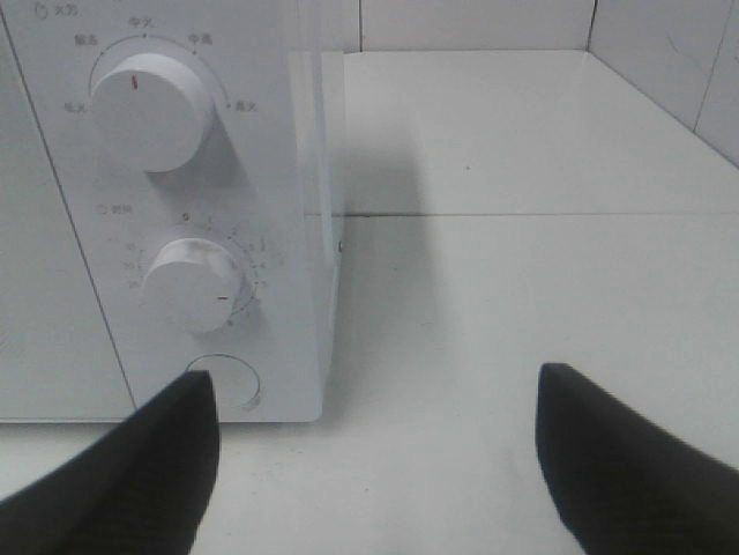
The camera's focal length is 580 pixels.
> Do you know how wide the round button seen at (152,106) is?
39 mm
